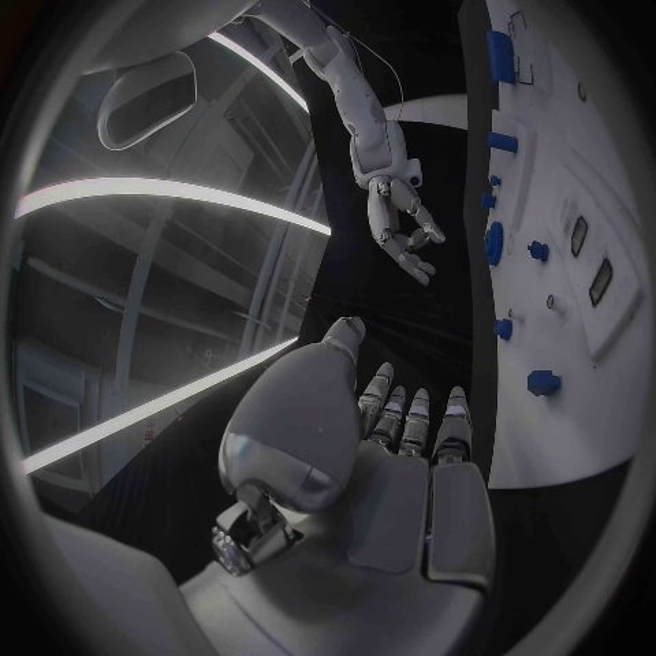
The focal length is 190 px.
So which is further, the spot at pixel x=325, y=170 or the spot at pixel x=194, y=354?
spot at pixel x=194, y=354

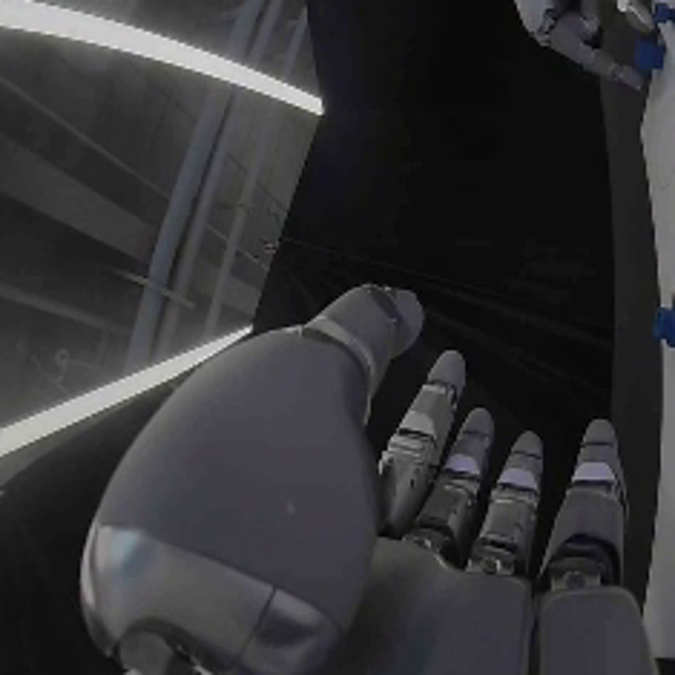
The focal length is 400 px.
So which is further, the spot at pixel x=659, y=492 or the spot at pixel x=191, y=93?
spot at pixel x=191, y=93

